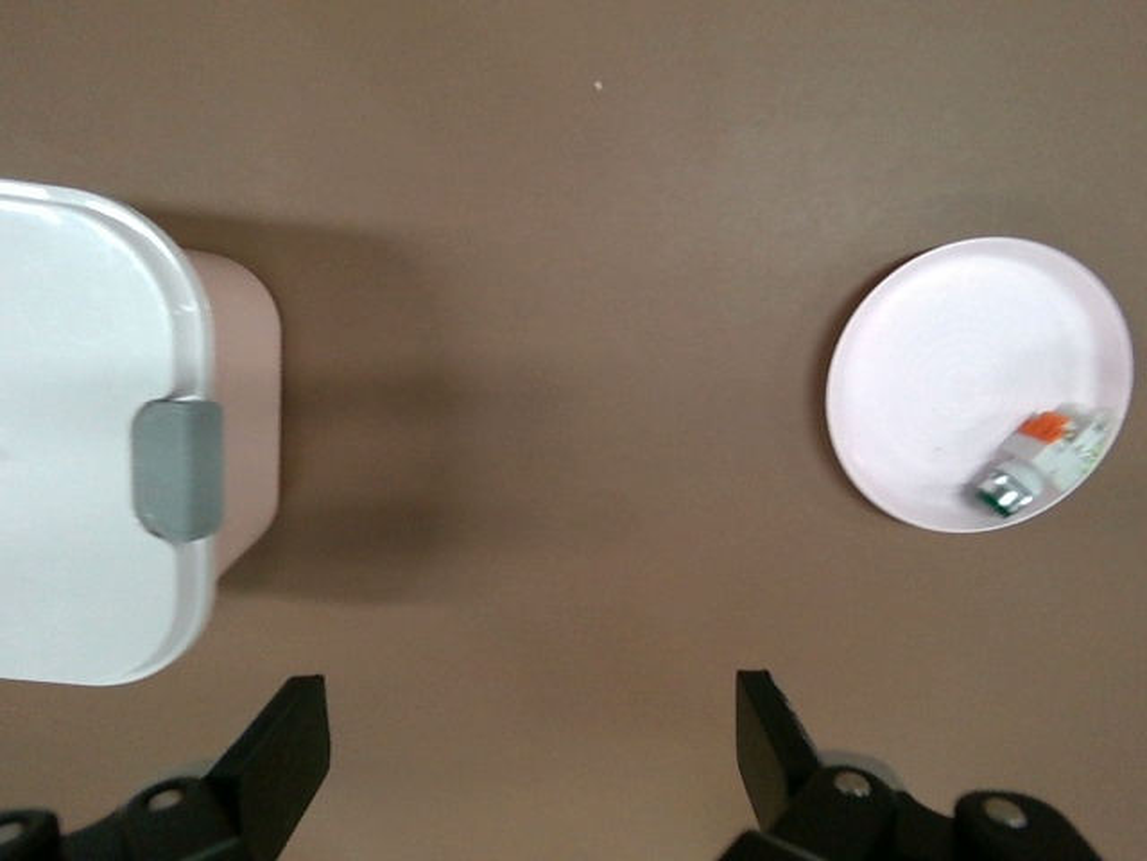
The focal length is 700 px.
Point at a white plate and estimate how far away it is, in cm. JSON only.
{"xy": [990, 332], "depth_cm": 43.6}
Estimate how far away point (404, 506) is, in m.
0.478
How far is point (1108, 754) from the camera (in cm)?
49.1
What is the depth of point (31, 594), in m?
0.335
